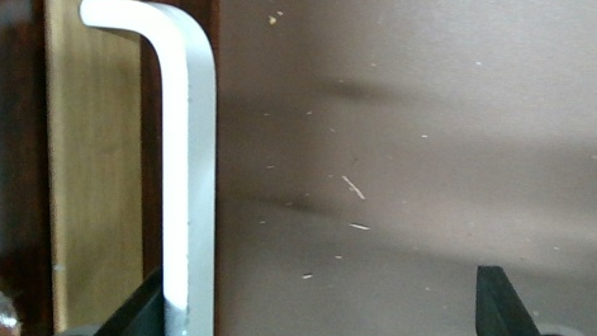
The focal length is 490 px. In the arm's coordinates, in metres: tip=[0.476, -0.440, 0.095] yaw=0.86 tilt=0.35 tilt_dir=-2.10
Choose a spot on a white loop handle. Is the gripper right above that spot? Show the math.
White loop handle: at (190, 168)
Where the gripper would land: (411, 185)
Gap right in the picture ≈ -0.020 m
Gap up in the picture ≈ 0.050 m
Picture right, in the arm's axes = (cos(yaw), sin(yaw)) = (cos(0.86), sin(0.86)) = (0.652, 0.758)
Picture up, in the arm's axes = (-sin(yaw), cos(yaw)) = (-0.758, 0.652)
Move = gap right × picture right + gap up × picture up = -0.020 × (0.652, 0.758) + 0.050 × (-0.758, 0.652) = (-0.051, 0.017) m
New position = tip + move = (0.476, -0.440) + (-0.051, 0.017) = (0.425, -0.423) m
Length of the move = √((-0.051)² + 0.017²) = 0.054 m
Lined up (within 0.02 m)? 0.054 ≥ 0.02, so no
